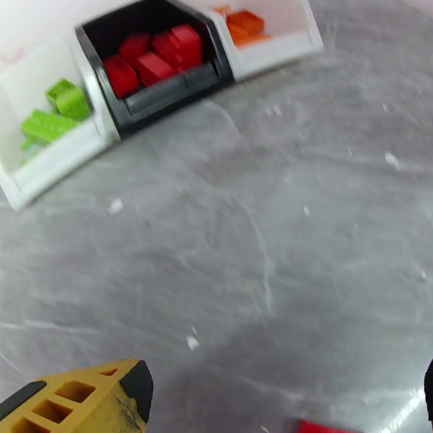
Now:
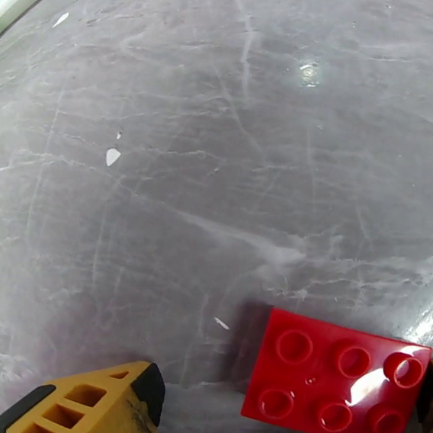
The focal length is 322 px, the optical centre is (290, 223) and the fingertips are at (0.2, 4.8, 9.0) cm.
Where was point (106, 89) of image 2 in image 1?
[176, 294]
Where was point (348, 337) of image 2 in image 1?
out of view
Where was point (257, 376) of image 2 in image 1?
out of view
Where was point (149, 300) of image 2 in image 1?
[224, 420]
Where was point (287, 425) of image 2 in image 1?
out of view
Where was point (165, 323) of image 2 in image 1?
[234, 430]
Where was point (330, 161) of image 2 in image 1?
[316, 347]
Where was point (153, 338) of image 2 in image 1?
out of view
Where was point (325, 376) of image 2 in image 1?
out of view
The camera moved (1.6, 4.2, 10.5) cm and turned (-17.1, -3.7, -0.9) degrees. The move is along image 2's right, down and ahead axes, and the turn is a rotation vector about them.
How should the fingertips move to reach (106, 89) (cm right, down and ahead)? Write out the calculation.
Same point in image 1: (176, 294)
Lens distortion: too large to triangulate
Depth ≈ 11.3 cm
Right of the camera ≈ -8.1 cm
Down from the camera ≈ -5.9 cm
Offset = (right, down, depth) − fingertips = (-8.1, -5.9, 11.3) − (0.2, 4.8, 9.0) = (-8.3, -10.7, 2.3) cm
Would closing now pinch that exact spot? no
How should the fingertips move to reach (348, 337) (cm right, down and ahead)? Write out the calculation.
Same point in image 1: out of view, so can't triangulate
Depth ≈ 8.1 cm
Right of the camera ≈ 1.6 cm
Down from the camera ≈ 3.0 cm
Offset = (right, down, depth) − fingertips = (1.6, 3.0, 8.1) − (0.2, 4.8, 9.0) = (1.4, -1.8, -0.9) cm
Would closing now pinch that exact spot? no
